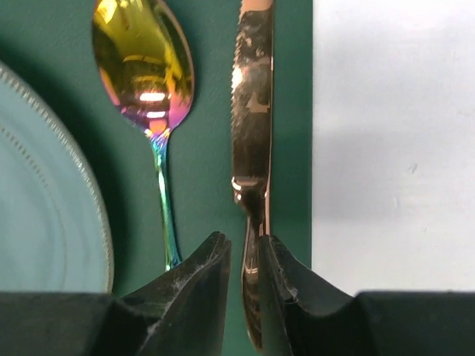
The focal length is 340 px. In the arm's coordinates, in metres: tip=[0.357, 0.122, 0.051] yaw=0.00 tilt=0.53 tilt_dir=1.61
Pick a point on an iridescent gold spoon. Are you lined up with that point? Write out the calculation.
Iridescent gold spoon: at (142, 52)
Spot straight below the gripper: (246, 210)
Offset right in the picture: about -0.042 m
Offset up in the picture: about 0.077 m
Picture right, in the arm's axes = (cos(yaw), sin(yaw)) = (cos(0.00), sin(0.00)) = (1.000, 0.000)
Picture up, in the arm's axes = (-sin(yaw), cos(yaw)) = (0.000, 1.000)
Move = offset right * picture right + offset up * picture up = -0.042 * (1.000, 0.000) + 0.077 * (0.000, 1.000) = (-0.042, 0.077) m
Goal = tip + move = (0.357, 0.122) + (-0.042, 0.077) = (0.315, 0.199) m
Distance to move = sqrt((-0.042)^2 + 0.077^2) = 0.088 m
Lined up (within 0.02 m)? 0.088 >= 0.02, so no
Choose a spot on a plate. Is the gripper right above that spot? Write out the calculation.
Plate: at (44, 233)
Spot straight below the gripper: (246, 210)
Offset right in the picture: about -0.112 m
Offset up in the picture: about -0.014 m
Picture right, in the arm's axes = (cos(yaw), sin(yaw)) = (cos(0.00), sin(0.00)) = (1.000, 0.000)
Picture up, in the arm's axes = (-sin(yaw), cos(yaw)) = (0.000, 1.000)
Move = offset right * picture right + offset up * picture up = -0.112 * (1.000, 0.000) + (-0.014) * (0.000, 1.000) = (-0.112, -0.014) m
Goal = tip + move = (0.357, 0.122) + (-0.112, -0.014) = (0.245, 0.108) m
Distance to move = sqrt((-0.112)^2 + (-0.014)^2) = 0.113 m
Lined up (within 0.02 m)? 0.113 >= 0.02, so no
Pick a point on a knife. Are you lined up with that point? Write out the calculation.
Knife: at (252, 69)
Spot straight below the gripper: (246, 210)
Offset right in the picture: about 0.003 m
Offset up in the picture: about 0.071 m
Picture right, in the arm's axes = (cos(yaw), sin(yaw)) = (cos(0.00), sin(0.00)) = (1.000, 0.000)
Picture up, in the arm's axes = (-sin(yaw), cos(yaw)) = (0.000, 1.000)
Move = offset right * picture right + offset up * picture up = 0.003 * (1.000, 0.000) + 0.071 * (0.000, 1.000) = (0.003, 0.071) m
Goal = tip + move = (0.357, 0.122) + (0.003, 0.071) = (0.360, 0.193) m
Distance to move = sqrt(0.003^2 + 0.071^2) = 0.071 m
Lined up (within 0.02 m)? 0.071 >= 0.02, so no
